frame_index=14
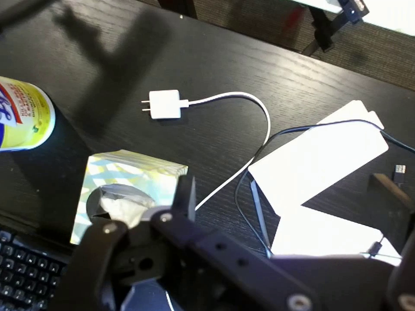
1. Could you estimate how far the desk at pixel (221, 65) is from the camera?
51.1cm
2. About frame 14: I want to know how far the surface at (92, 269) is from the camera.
9.0cm
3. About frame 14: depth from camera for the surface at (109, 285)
8.9cm
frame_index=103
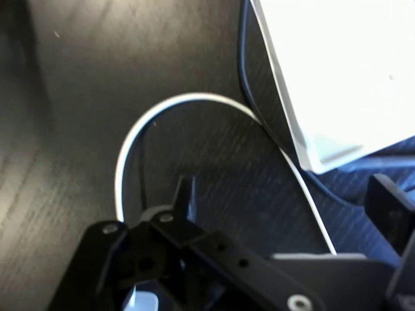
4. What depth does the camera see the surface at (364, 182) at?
23.1cm
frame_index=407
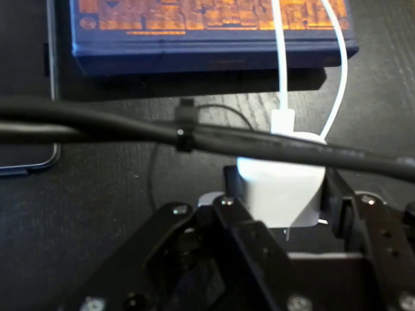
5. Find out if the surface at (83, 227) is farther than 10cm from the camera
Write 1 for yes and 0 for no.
1
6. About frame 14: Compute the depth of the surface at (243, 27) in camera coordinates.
119.3cm
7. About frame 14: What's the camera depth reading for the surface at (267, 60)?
50.7cm
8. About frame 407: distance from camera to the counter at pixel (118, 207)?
26.8cm
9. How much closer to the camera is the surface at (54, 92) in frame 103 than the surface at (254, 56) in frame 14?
31.1cm
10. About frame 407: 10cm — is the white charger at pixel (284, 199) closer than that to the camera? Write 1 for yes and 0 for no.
0
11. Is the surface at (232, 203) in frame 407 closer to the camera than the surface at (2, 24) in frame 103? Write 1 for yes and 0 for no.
1
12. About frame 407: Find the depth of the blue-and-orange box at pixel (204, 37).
25.6cm
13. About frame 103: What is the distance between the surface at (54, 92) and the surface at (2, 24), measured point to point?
4.4cm
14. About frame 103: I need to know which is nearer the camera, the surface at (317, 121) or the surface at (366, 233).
the surface at (317, 121)
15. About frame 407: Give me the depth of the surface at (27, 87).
26.4cm
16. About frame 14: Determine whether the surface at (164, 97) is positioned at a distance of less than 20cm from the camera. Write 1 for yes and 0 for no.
0
